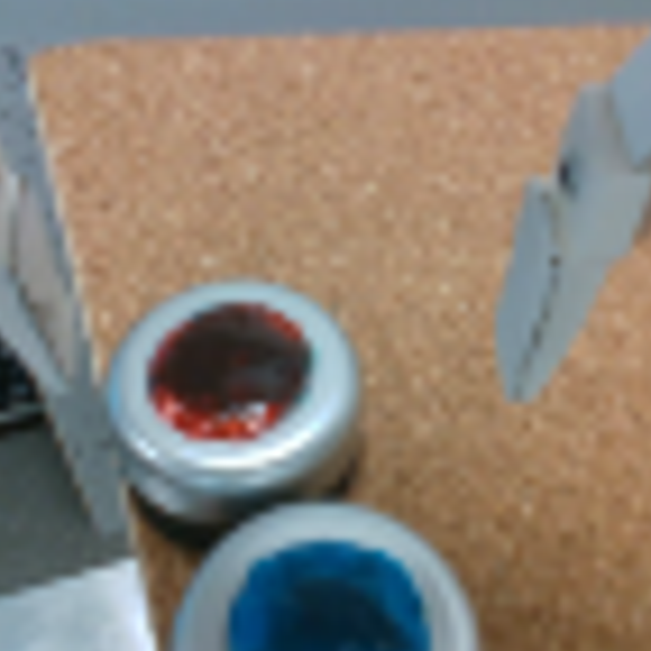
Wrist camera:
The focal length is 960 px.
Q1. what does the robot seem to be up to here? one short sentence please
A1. it seems to be reaching toward the round objects with its gripper open, maybe to press or grab one.

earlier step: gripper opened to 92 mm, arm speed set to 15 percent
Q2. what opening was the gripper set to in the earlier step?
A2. 92 mm

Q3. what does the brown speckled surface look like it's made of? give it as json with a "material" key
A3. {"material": "cork"}

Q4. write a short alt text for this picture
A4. gripper above red and blue round-topped objects

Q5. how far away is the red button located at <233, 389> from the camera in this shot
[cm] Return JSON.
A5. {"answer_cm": 24.5}

